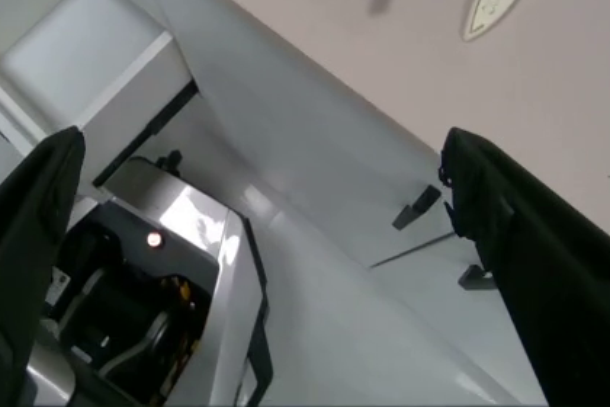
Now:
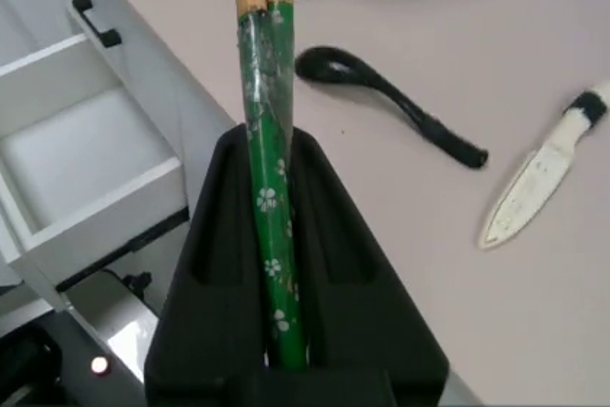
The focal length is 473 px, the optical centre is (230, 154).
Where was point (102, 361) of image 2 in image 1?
[156, 236]
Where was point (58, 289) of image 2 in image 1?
[96, 184]
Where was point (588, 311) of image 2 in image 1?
[582, 76]
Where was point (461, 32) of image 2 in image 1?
out of view
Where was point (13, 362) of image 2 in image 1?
[81, 255]
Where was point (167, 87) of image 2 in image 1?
out of view
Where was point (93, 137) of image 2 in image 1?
[84, 34]
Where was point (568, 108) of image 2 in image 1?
out of view
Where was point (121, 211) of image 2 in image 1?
[129, 98]
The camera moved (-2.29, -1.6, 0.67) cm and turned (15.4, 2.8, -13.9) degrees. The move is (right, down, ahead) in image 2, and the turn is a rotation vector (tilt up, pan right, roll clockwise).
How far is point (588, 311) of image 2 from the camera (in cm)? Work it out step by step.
Same point in image 1: (582, 76)
Lens distortion: too large to triangulate
Depth ≈ 29.8 cm
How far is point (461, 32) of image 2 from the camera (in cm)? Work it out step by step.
Same point in image 1: out of view, so can't triangulate
Depth ≈ 43.4 cm
